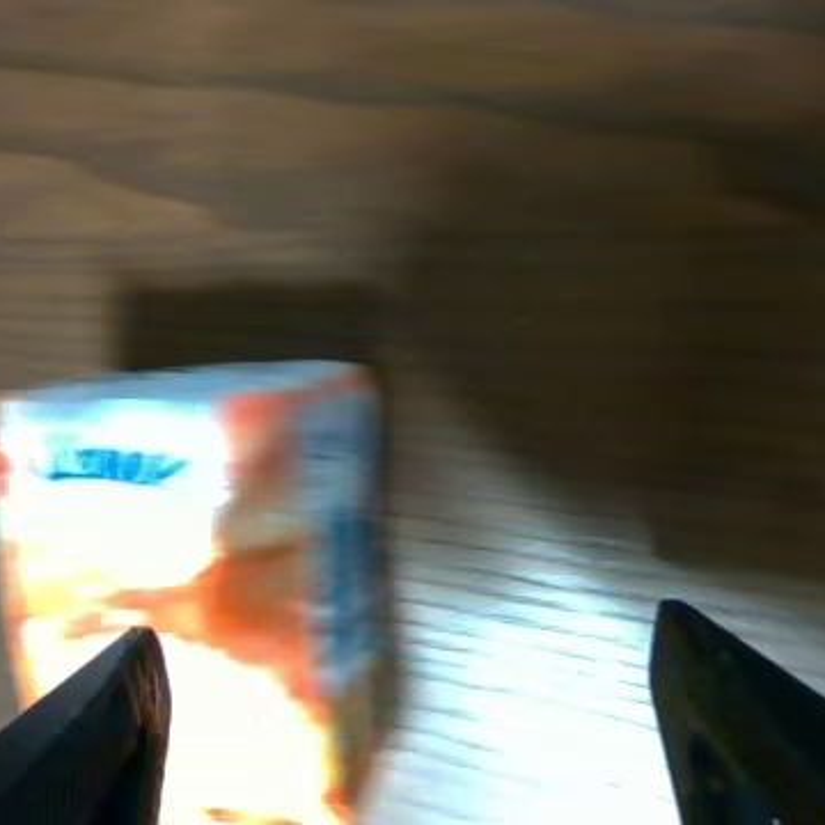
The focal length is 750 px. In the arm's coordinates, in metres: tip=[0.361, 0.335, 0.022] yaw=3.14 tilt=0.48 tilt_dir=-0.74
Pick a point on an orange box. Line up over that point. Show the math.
Orange box: pixel (182, 491)
Spot straight below the gripper: (449, 606)
Gap right in the picture ≈ -0.026 m
Gap up in the picture ≈ 0.024 m
Picture right, in the arm's axes = (cos(yaw), sin(yaw)) = (cos(3.14), sin(3.14)) = (-1.000, 0.002)
Picture up, in the arm's axes = (-sin(yaw), cos(yaw)) = (-0.002, -1.000)
Move = gap right × picture right + gap up × picture up = -0.026 × (-1.000, 0.002) + 0.024 × (-0.002, -1.000) = (0.026, -0.024) m
Target = tip + move = (0.361, 0.335) + (0.026, -0.024) = (0.387, 0.311) m
Distance to move = √(0.026² + (-0.024)²) = 0.035 m
Lined up before the move (within 0.02 m)? 0.035 ≥ 0.02, so no
